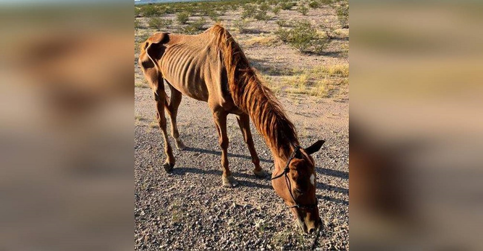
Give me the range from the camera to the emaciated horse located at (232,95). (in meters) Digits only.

2.65

